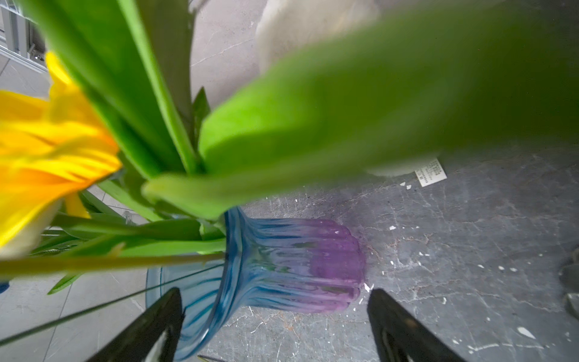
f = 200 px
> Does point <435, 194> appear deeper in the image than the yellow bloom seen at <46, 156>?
yes
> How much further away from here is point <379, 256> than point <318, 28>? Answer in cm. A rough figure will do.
12cm
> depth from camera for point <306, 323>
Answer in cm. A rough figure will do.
29cm
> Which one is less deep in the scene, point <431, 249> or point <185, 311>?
point <185, 311>
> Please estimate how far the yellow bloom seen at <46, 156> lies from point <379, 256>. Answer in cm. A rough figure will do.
29cm
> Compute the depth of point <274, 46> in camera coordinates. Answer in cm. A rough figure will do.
15cm
